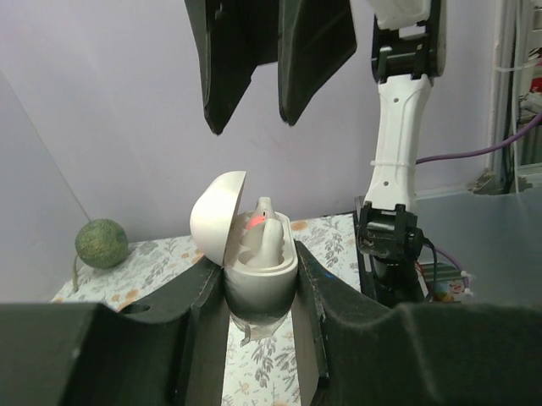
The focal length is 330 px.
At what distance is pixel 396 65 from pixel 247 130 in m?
0.36

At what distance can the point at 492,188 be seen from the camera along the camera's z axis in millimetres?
688

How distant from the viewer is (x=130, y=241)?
974 millimetres

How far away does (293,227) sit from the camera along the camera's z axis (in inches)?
30.42

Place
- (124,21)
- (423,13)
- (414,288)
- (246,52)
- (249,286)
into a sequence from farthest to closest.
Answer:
(124,21)
(414,288)
(423,13)
(246,52)
(249,286)

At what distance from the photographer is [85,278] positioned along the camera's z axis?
819 millimetres

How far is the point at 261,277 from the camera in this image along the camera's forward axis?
0.321ft

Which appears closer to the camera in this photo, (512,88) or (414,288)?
(414,288)

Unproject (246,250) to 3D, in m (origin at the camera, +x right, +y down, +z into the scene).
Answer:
(-0.006, 0.014, 0.106)

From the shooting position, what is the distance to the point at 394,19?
16.60 inches

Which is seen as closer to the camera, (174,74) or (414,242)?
(414,242)

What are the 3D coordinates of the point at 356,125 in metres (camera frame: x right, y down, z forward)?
(0.195, -0.171, 0.703)

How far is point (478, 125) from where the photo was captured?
669 millimetres

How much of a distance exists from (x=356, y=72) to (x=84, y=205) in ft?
2.61

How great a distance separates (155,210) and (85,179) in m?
0.20

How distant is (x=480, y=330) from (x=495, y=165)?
2.602 feet

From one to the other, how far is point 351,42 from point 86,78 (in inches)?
29.09

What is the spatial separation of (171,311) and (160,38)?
0.73 meters

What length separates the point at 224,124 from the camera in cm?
19.2

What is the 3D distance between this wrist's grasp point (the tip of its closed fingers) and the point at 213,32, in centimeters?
12.1

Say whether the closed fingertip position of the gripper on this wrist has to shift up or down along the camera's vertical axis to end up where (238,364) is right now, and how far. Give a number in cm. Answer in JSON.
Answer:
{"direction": "down", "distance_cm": 21.7}

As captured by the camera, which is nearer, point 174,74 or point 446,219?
point 446,219

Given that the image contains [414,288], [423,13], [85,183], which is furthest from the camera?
[85,183]

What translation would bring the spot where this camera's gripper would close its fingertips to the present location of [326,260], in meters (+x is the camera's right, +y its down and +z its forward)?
(0.120, 0.087, 0.488)

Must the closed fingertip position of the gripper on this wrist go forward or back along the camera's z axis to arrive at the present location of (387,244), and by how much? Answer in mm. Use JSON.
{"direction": "forward", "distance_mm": 309}

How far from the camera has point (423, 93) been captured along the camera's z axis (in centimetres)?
45.6

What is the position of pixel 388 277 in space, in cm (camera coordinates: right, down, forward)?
(19.2, 11.2, 51.4)
